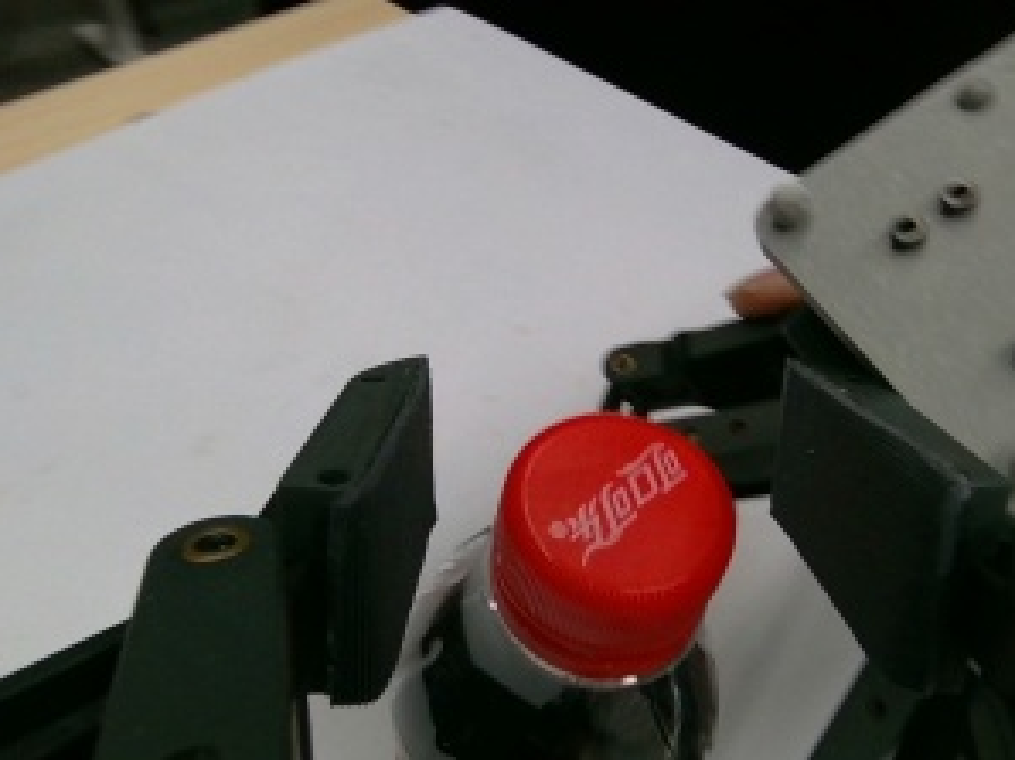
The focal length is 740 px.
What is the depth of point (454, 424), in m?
0.33
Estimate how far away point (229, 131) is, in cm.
43.5
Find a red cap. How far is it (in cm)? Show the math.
Location: (611, 540)
Edge pixels: (501, 496), (710, 596)
Size in the image = √((710 - 501)² + (596 - 496)²) = 232 px
Physical size ≈ 2.8 cm
Distance = focal length × physical size / size in the image = 740 × 2.8 / 232 = 8.9 cm
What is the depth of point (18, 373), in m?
0.31
